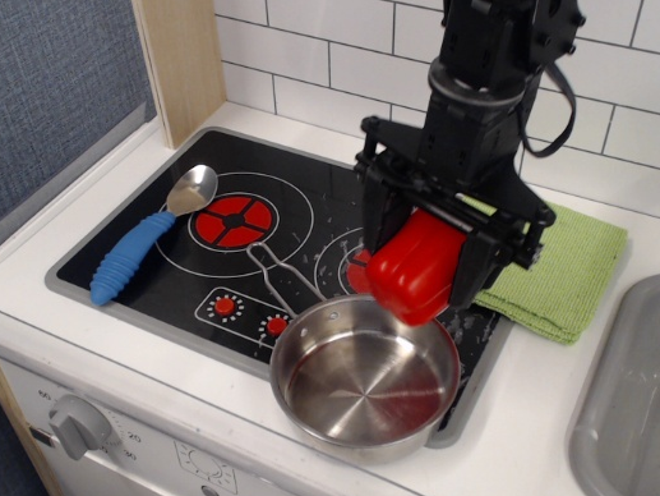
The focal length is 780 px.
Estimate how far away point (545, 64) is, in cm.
31.0
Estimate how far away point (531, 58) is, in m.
0.30
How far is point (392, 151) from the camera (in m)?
0.37
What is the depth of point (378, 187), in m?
0.37
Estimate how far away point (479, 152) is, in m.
0.33
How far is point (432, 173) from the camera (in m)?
0.34
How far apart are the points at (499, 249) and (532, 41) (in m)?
0.09
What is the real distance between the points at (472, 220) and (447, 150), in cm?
3.7
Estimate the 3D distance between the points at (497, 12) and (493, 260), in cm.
10.8
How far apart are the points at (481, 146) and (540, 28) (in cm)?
5.5
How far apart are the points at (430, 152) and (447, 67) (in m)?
0.04
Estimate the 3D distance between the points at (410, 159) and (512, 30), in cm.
8.0
